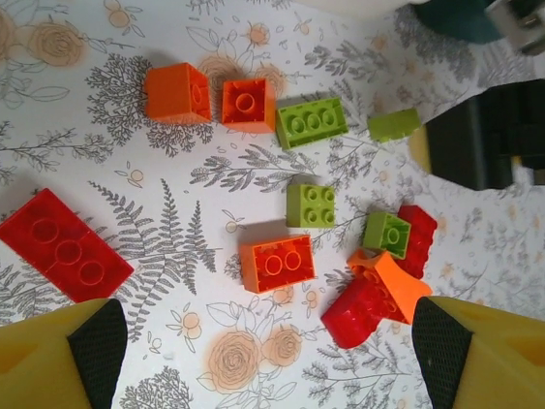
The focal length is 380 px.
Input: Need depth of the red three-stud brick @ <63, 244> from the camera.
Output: 19.3 cm
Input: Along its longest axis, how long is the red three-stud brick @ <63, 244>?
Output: 6.3 cm
